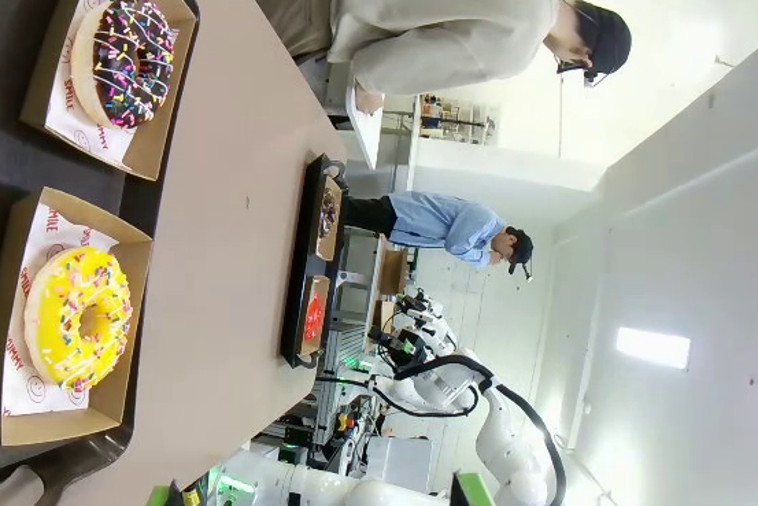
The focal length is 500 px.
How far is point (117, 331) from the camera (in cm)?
33.0
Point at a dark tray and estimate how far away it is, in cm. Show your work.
Position in the image: (306, 265)
Opposite edges: (300, 365), (331, 160)
Size in pixels = √((331 - 300)² + (365 - 160)²) = 207 px
Physical size ≈ 39.4 cm
Distance from the camera = focal length · physical size / size in pixels = 500 · 39.4 / 207 = 95.2 cm
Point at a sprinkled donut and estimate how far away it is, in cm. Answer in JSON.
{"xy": [124, 48], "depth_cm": 25.7}
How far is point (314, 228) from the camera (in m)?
0.87
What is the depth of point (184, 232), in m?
0.49
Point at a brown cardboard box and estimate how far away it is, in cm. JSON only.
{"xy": [44, 427], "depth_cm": 28.3}
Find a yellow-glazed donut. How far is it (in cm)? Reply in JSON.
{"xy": [74, 350], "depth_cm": 28.4}
